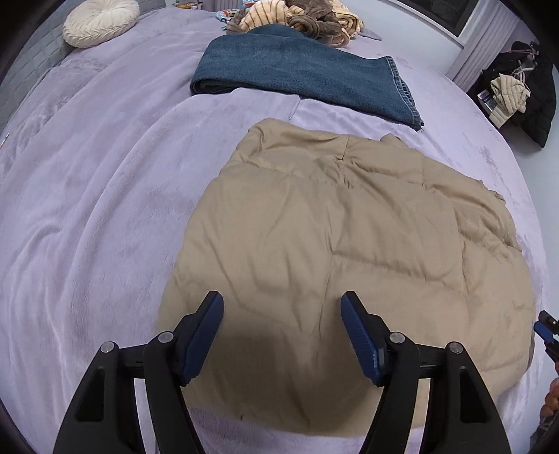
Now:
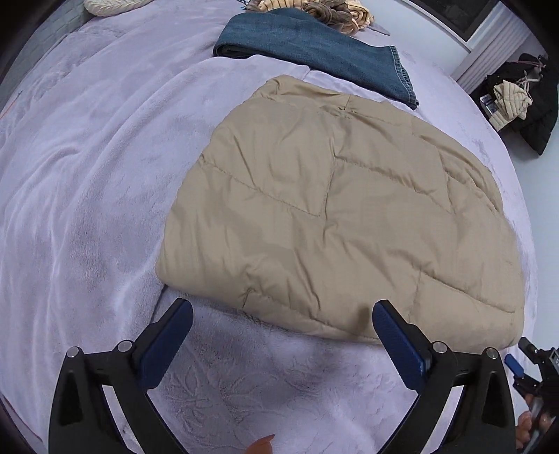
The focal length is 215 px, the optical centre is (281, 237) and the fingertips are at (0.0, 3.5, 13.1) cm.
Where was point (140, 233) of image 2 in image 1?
[133, 339]
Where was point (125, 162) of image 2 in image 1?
[104, 256]
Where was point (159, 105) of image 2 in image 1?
[129, 176]
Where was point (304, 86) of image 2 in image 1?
[293, 133]
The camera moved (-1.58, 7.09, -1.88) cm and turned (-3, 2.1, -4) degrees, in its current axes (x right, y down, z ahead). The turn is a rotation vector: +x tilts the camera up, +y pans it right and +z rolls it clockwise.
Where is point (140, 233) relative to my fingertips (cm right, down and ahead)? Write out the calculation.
Match in image 1: (133, 339)
Lens distortion: too large to triangulate
Estimated depth ~ 14.9 cm
Right of the camera ~ -11.5 cm
Down from the camera ~ -0.3 cm
From the fingertips = (right, down, depth) - fingertips = (-11.5, -0.3, 14.9) - (0.0, 3.5, 13.1) = (-11.5, -3.8, 1.8) cm
Would the fingertips close on that exact spot? no
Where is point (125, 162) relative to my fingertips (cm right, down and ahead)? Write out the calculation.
Match in image 1: (104, 256)
Lens distortion: too large to triangulate
Estimated depth ~ 15.9 cm
Right of the camera ~ -15.1 cm
Down from the camera ~ -7.3 cm
From the fingertips = (right, down, depth) - fingertips = (-15.1, -7.3, 15.9) - (0.0, 3.5, 13.1) = (-15.1, -10.8, 2.8) cm
Would the fingertips close on that exact spot? no
